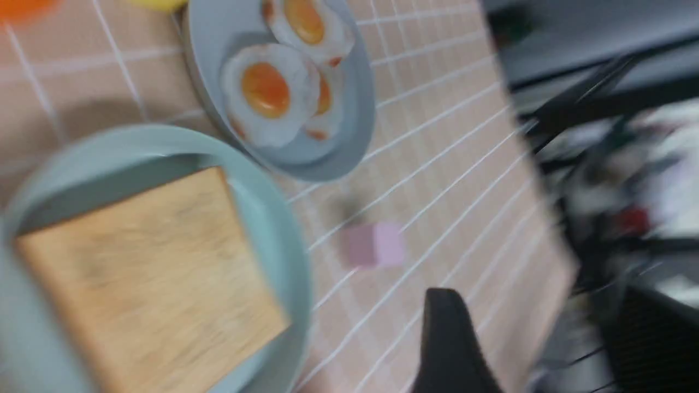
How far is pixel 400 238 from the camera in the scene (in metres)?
0.41

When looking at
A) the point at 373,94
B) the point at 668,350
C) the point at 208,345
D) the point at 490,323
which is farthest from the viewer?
the point at 490,323

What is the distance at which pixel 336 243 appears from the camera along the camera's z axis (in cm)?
40.2

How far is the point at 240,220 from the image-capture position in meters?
0.31

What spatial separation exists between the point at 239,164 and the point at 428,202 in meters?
0.25

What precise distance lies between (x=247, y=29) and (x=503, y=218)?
42.2cm

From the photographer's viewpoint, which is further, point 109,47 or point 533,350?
point 533,350

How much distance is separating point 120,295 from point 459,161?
0.42m

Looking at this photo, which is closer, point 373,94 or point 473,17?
point 373,94

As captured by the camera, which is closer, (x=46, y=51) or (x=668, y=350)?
(x=668, y=350)

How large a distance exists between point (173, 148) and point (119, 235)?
66mm

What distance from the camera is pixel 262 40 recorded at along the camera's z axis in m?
0.37

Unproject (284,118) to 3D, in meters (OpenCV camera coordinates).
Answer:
(-0.052, -0.064, 0.374)

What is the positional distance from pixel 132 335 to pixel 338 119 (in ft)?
0.79

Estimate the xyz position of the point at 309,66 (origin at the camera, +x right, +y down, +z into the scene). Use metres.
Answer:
(-0.034, -0.109, 0.395)

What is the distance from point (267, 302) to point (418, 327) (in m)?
0.20

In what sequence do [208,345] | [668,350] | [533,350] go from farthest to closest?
1. [533,350]
2. [208,345]
3. [668,350]

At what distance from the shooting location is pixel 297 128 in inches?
15.19

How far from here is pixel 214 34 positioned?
0.34 meters

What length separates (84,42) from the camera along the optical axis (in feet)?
0.90

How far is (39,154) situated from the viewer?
24.8 cm

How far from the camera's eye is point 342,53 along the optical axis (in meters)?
0.43

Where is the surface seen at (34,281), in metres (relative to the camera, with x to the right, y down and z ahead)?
(-0.150, 0.037, 0.234)
